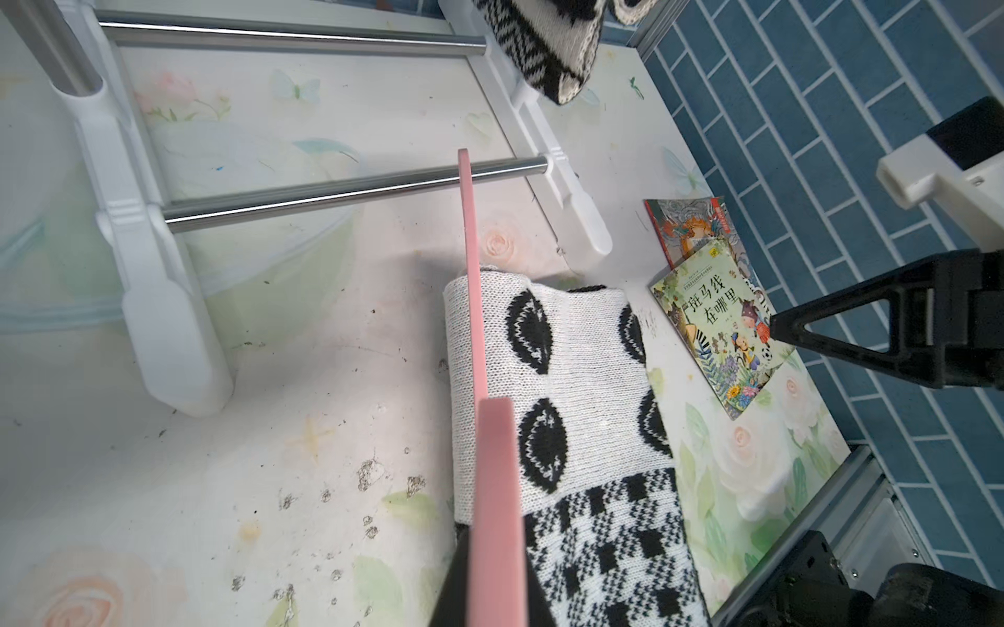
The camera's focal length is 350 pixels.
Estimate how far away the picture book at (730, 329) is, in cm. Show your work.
Physical size ~ 18.6 cm
Edges: (686, 259), (764, 384)
Apparent size = sqrt((764 - 686)**2 + (384 - 259)**2) = 147 px
Depth = focal length * physical size / apparent size = 350 * 18.6 / 147 = 44.3 cm
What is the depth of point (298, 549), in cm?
23.1
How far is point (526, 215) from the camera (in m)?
0.398
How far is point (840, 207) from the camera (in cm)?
49.2
